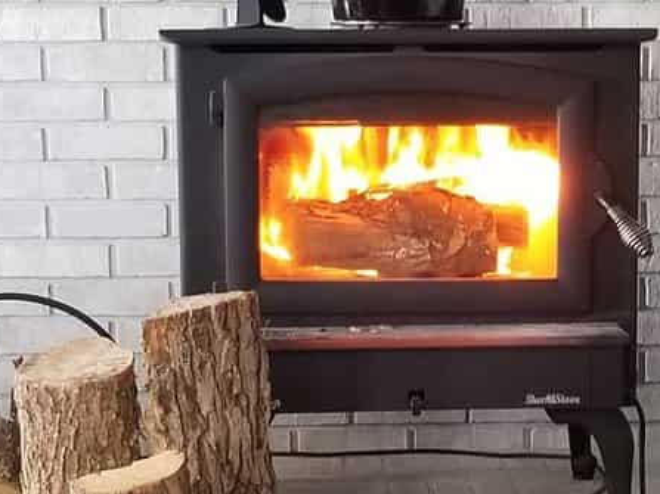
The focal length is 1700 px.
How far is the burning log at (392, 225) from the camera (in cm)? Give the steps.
Edge pixels: (287, 231), (528, 231)
True size ≈ 38.8 cm
Size in the image = 528 − 287 = 241 px
Depth = focal length × true size / size in the image = 1700 × 38.8 / 241 = 273.7 cm
